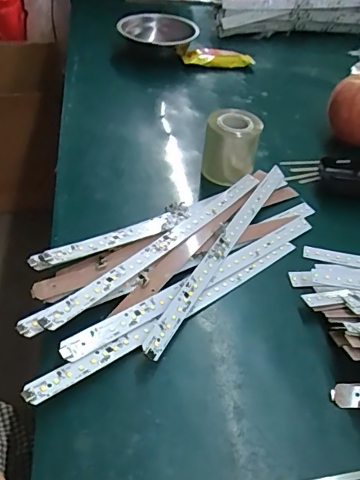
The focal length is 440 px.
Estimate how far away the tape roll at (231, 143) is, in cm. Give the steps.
Edge pixels: (229, 108), (229, 186)
Actual size ≈ 8.8 cm
Size in pixels = 186 − 108 = 78 px
Depth = focal length × actual size / size in pixels = 440 × 8.8 / 78 = 49.6 cm
